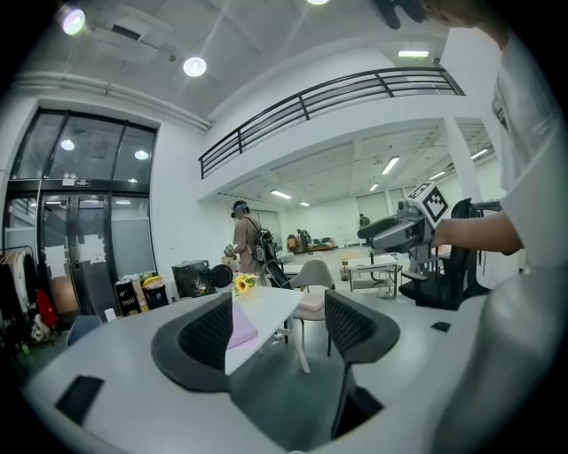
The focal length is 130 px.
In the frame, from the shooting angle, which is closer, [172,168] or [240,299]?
[240,299]

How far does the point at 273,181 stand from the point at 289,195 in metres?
1.231

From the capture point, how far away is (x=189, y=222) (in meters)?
3.001

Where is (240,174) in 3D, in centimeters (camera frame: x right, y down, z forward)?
(-74.8, -103.7, 244.8)

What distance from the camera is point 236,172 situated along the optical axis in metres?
2.495

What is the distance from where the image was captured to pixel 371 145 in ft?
7.176

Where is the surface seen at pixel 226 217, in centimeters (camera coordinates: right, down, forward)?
(-166.9, -30.4, 407.0)

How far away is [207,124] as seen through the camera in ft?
10.362

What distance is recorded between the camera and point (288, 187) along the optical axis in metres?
4.132

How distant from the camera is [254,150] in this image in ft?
7.409

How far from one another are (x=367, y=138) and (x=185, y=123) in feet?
15.448

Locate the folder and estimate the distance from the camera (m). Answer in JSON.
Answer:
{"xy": [241, 329], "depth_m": 0.470}

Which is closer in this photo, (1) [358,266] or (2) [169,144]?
(1) [358,266]

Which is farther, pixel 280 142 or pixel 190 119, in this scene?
pixel 190 119

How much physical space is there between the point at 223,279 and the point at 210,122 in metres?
4.419

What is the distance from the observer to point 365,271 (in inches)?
65.20

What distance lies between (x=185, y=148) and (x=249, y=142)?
2.088 meters

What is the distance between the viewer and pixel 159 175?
237.8 centimetres
